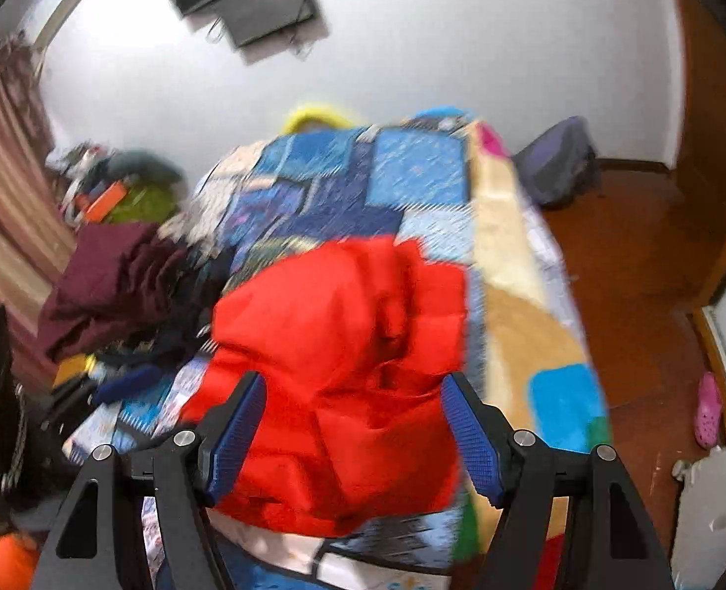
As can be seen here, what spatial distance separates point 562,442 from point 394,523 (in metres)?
0.15

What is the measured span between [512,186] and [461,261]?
10.86 inches

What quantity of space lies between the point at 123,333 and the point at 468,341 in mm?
425

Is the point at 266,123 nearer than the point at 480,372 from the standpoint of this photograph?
No

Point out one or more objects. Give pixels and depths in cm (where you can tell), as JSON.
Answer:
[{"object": "maroon garment", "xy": [108, 280], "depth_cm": 29.2}, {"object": "dark bag", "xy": [559, 161], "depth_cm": 96.0}, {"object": "pink shoe", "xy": [707, 407]}]

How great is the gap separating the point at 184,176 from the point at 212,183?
1108 mm

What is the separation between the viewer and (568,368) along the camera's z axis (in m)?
0.24

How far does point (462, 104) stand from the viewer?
1.11m

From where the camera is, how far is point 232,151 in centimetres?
72.1

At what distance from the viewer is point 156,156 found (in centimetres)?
123.5

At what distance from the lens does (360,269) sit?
201 millimetres

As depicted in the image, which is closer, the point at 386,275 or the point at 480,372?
the point at 386,275

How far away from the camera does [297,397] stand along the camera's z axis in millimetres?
189

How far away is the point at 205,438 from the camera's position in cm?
7.2

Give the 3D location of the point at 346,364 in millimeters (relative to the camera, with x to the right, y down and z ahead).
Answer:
(-10, 41, 179)

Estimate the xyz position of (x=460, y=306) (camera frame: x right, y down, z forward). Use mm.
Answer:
(66, 8, 198)

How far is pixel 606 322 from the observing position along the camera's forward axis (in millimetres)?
735

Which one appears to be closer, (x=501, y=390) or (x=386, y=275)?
(x=386, y=275)
